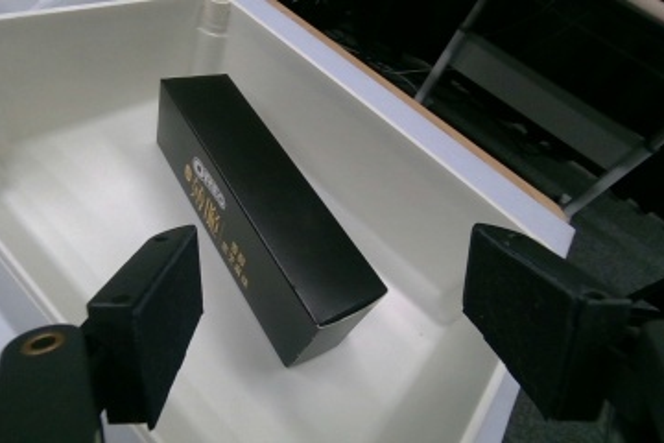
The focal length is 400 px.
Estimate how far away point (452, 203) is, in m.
0.256
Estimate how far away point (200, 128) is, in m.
0.238
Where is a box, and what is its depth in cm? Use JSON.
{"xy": [268, 216], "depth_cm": 21.2}
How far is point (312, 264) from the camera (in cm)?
20.1
